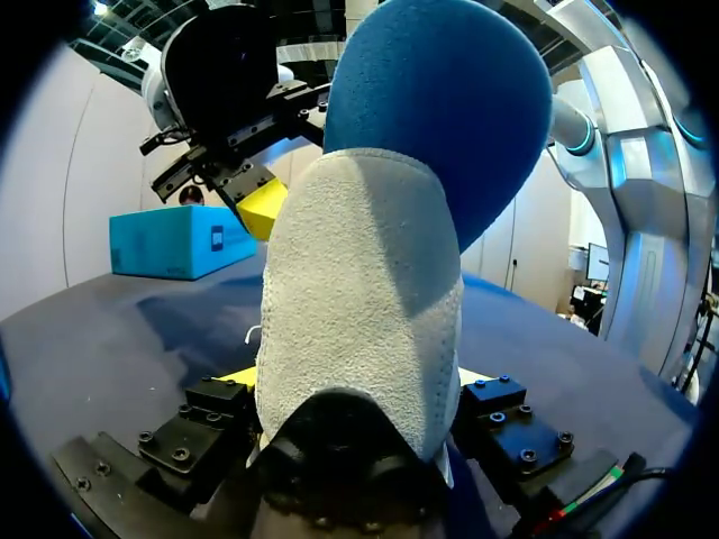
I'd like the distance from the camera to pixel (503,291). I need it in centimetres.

Roughly 44.1 centimetres

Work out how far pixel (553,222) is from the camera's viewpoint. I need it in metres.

Roughly 1.924 metres

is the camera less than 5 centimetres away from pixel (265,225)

No

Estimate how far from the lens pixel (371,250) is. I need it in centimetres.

Roughly 5.5 centimetres

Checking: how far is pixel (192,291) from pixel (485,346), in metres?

Roughly 0.415 metres

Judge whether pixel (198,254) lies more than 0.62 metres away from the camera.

No

